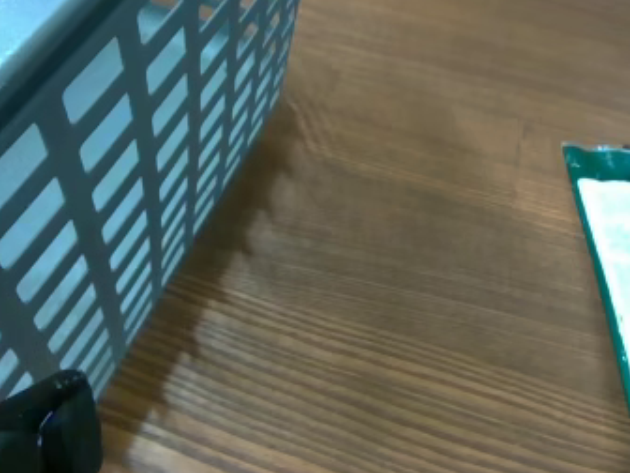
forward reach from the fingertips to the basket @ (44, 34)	0.060 meters.
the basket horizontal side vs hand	Left.
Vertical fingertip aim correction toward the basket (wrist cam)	Up.
